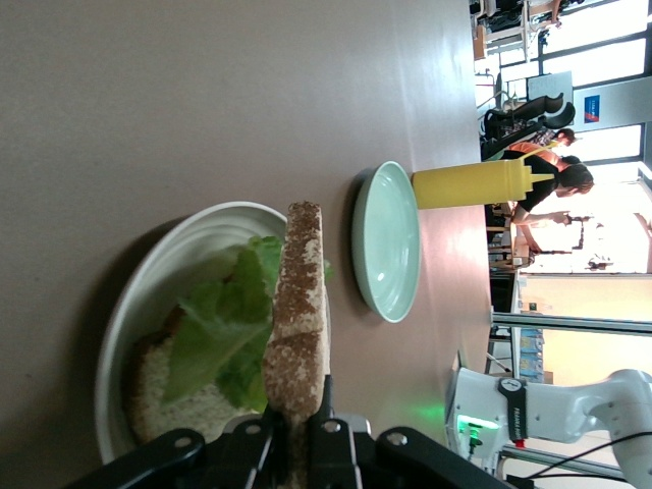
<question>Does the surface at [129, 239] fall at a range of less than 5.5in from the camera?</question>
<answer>Nope.</answer>
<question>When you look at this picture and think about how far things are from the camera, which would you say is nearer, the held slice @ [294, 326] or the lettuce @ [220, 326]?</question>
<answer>held slice</answer>
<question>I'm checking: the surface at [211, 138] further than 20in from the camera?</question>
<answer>Nope.</answer>
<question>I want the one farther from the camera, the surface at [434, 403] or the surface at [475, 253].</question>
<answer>surface at [475, 253]</answer>
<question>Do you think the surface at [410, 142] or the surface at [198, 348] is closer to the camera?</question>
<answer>surface at [198, 348]</answer>
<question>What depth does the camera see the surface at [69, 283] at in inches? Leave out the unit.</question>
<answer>7.3</answer>
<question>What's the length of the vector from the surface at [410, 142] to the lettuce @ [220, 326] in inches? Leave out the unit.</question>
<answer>21.5</answer>
